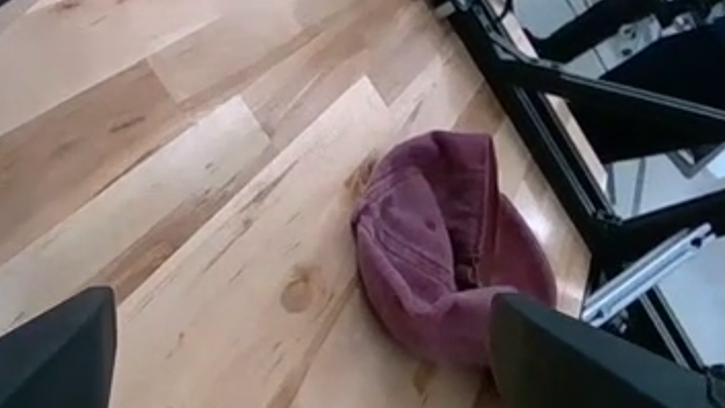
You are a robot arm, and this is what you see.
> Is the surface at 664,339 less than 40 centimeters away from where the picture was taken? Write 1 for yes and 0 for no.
0
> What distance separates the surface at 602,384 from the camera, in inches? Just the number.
3.3
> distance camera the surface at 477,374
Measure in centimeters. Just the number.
49.7
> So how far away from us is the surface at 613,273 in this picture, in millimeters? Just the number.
758
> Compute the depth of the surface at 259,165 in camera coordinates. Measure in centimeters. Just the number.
38.7
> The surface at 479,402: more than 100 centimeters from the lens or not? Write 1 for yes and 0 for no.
0
